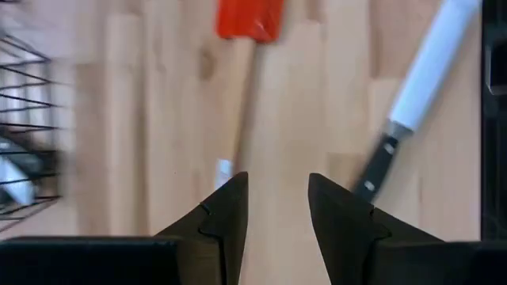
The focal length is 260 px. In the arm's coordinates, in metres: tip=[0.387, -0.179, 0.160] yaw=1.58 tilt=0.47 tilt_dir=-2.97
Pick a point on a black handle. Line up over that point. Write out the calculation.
Black handle: at (367, 187)
Spot straight below the gripper: (278, 180)
Error right in the picture ≈ 0.077 m
Error up in the picture ≈ -0.006 m
Picture right, in the arm's axes = (cos(yaw), sin(yaw)) = (cos(1.58), sin(1.58)) = (-0.009, 1.000)
Picture up, in the arm's axes = (-sin(yaw), cos(yaw)) = (-1.000, -0.009)
Move = error right × picture right + error up × picture up = 0.077 × (-0.009, 1.000) + (-0.006) × (-1.000, -0.009) = (0.005, 0.077) m
Target = tip + move = (0.387, -0.179) + (0.005, 0.077) = (0.392, -0.102) m
Length of the move = √(0.005² + 0.077²) = 0.077 m
Lined up already (within 0.02 m)? 0.077 ≥ 0.02, so no
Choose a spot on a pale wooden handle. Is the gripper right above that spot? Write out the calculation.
Pale wooden handle: at (127, 218)
Spot straight below the gripper: (278, 180)
Error right in the picture ≈ -0.162 m
Error up in the picture ≈ -0.041 m
Picture right, in the arm's axes = (cos(yaw), sin(yaw)) = (cos(1.58), sin(1.58)) = (-0.009, 1.000)
Picture up, in the arm's axes = (-sin(yaw), cos(yaw)) = (-1.000, -0.009)
Move = error right × picture right + error up × picture up = -0.162 × (-0.009, 1.000) + (-0.041) × (-1.000, -0.009) = (0.042, -0.162) m
Target = tip + move = (0.387, -0.179) + (0.042, -0.162) = (0.429, -0.341) m
Length of the move = √(0.042² + (-0.162)²) = 0.167 m
Lined up (within 0.02 m)? 0.167 ≥ 0.02, so no
